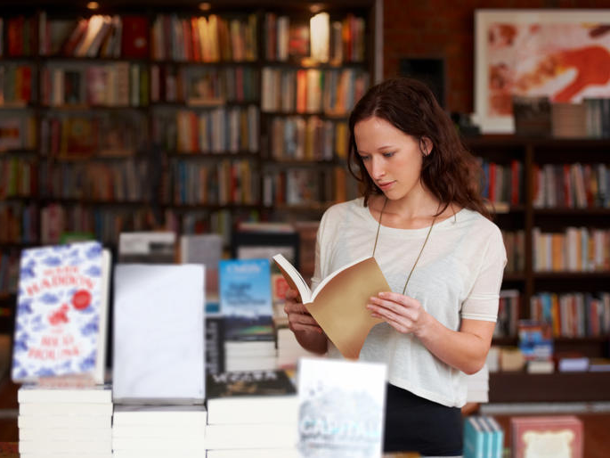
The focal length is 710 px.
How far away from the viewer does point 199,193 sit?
5208 millimetres

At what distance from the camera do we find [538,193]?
4.32 m

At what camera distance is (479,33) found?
503cm

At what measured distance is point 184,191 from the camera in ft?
17.1

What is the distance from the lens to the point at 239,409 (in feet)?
3.95

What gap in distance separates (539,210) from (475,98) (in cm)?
114

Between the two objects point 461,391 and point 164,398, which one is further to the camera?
point 461,391

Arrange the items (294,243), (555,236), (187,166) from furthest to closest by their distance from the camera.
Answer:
(187,166), (555,236), (294,243)

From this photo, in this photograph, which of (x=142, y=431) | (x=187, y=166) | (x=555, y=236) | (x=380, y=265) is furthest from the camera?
(x=187, y=166)

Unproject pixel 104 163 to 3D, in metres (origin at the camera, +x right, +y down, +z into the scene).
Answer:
(-1.50, -0.49, 5.31)

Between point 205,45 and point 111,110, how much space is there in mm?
857

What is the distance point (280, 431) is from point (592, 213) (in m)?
3.74

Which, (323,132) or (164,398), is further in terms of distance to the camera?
(323,132)

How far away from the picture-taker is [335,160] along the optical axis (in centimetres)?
512

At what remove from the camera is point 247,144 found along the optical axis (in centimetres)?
515

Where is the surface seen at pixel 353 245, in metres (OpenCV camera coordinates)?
(0.10, 0.03, 1.48)

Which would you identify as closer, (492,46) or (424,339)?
(424,339)

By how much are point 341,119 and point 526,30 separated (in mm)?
1468

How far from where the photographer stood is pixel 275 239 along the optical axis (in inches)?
118

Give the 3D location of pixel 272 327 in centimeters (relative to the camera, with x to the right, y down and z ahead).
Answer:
(-8, 24, 172)

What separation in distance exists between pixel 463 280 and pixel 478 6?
13.7 feet

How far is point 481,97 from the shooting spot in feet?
16.5

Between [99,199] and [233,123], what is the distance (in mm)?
1156
